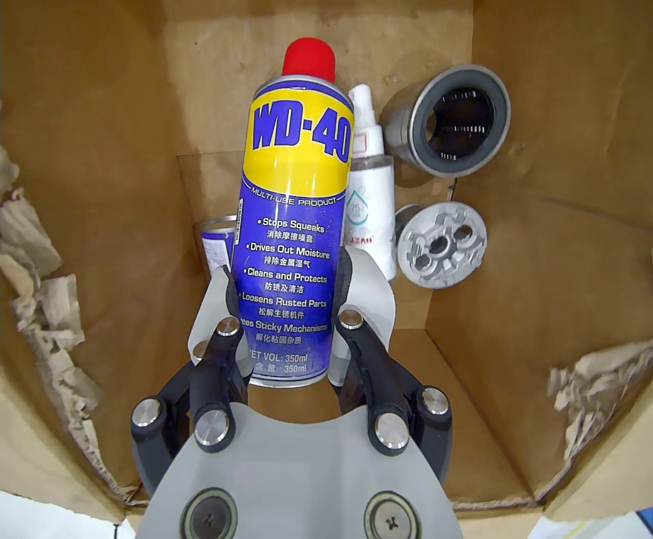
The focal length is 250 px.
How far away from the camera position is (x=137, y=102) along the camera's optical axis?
0.488 feet

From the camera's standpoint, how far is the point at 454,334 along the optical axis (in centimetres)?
19.6

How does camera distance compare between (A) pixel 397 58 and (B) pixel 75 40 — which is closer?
(B) pixel 75 40

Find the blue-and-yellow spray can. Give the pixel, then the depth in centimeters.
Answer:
[295, 204], 12.3 centimeters

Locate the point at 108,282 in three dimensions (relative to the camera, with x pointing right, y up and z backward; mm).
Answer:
(-102, -9, -125)

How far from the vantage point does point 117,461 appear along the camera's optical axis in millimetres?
119

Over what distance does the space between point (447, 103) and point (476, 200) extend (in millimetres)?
67

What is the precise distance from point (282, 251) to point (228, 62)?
5.74 inches

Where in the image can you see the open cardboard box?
(509, 256)

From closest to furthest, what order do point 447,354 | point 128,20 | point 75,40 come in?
point 75,40 → point 128,20 → point 447,354

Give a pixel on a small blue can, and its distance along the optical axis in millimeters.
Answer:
[218, 239], 171 millimeters

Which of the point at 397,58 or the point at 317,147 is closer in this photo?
the point at 317,147

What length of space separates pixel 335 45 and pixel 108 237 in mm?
183

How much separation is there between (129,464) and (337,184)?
0.605 ft

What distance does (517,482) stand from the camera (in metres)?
0.12

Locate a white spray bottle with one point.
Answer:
(370, 204)

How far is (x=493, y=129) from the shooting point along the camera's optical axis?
0.379ft

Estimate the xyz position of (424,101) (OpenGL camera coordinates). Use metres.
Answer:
(0.055, 0.077, -0.111)

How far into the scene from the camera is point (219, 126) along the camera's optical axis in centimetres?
18.3

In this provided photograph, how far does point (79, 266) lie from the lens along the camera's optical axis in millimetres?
109

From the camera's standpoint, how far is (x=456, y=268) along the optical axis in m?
0.16
